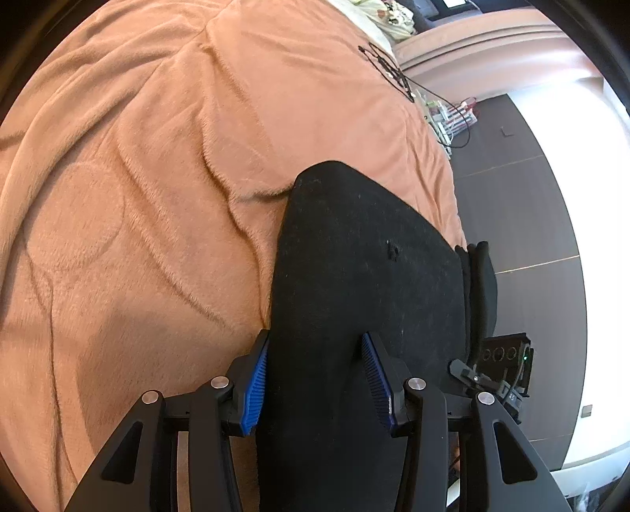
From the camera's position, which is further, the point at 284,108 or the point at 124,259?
the point at 284,108

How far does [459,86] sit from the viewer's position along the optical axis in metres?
1.03

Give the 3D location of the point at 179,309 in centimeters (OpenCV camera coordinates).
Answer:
(-6.3, 1.8, 9.8)

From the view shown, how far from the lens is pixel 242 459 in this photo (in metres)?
0.10

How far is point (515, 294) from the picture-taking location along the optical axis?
1.14 meters

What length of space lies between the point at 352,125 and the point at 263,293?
9.06 inches

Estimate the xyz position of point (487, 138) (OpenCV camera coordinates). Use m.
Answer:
(1.186, -0.922, 1.202)

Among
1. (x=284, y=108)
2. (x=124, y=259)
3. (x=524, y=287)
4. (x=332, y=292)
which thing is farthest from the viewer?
(x=524, y=287)

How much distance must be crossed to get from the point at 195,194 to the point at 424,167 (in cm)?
44.5

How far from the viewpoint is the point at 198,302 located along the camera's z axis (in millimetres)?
106

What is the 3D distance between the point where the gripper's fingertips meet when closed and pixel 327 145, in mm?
167

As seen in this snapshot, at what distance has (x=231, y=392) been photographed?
7.1 centimetres

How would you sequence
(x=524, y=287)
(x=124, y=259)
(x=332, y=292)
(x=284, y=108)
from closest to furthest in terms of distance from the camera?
(x=124, y=259), (x=332, y=292), (x=284, y=108), (x=524, y=287)

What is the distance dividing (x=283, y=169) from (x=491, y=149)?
1771 mm

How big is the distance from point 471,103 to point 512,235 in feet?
3.08

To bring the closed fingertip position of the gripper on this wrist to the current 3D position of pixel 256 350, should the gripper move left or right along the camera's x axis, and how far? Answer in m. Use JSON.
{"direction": "left", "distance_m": 0.025}

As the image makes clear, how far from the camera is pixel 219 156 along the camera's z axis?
0.400ft

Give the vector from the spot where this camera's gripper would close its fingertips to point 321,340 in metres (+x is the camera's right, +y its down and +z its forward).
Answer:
(0.002, -0.003, -0.021)

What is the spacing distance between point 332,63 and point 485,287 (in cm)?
56.1

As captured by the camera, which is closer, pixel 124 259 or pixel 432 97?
pixel 124 259

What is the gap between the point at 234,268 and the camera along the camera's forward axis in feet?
0.40

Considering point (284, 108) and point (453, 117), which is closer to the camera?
point (284, 108)

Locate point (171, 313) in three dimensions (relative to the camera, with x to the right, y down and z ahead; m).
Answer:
(-0.066, 0.019, 0.095)

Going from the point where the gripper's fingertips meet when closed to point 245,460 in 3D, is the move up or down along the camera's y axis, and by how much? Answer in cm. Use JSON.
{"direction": "down", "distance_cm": 6.9}

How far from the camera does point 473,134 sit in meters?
1.27

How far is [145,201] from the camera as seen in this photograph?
3.60 inches

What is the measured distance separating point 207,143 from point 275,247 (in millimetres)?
75
